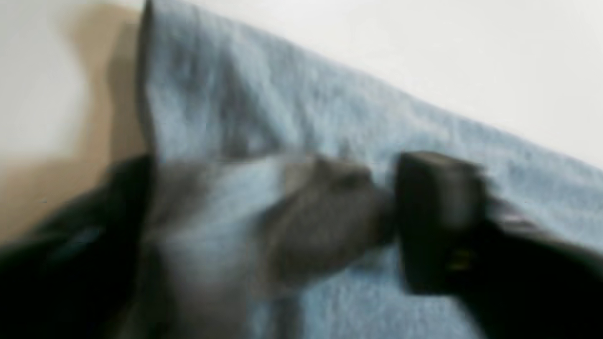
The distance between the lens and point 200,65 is 0.103 m.
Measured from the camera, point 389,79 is 0.163 m away.
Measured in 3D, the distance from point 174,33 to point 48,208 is 0.064 m.
